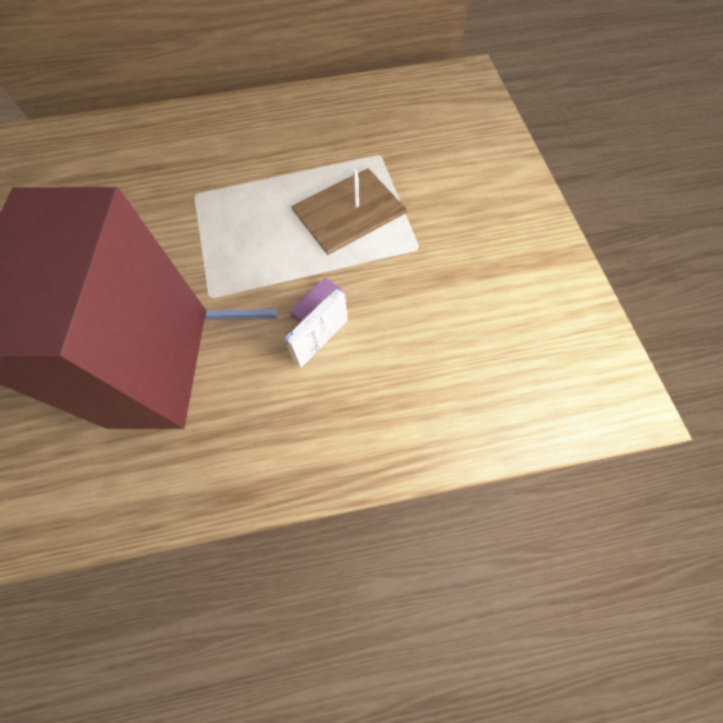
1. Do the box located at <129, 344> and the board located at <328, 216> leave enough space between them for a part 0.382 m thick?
No.
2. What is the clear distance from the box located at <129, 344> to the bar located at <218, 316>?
0.007 m.
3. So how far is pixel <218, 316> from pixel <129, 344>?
0.178 m.
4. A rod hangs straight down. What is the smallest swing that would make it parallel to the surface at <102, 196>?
90 deg.
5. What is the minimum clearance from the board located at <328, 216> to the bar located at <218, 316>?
0.121 m.
